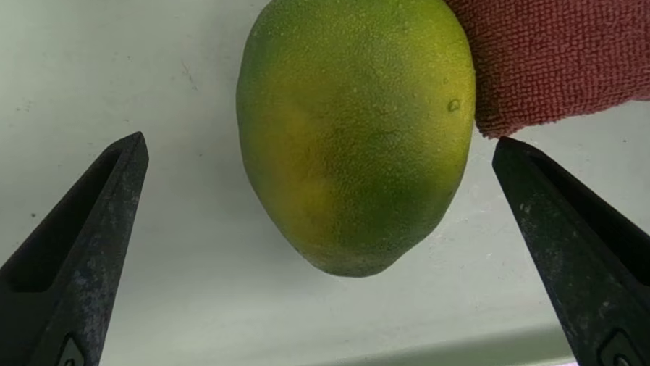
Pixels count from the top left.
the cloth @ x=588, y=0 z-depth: 11.0cm
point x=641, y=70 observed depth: 11.2cm
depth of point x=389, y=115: 10.4cm
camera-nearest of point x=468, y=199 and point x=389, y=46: point x=389, y=46
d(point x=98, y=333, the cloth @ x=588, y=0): 12.7cm
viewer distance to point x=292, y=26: 10.6cm
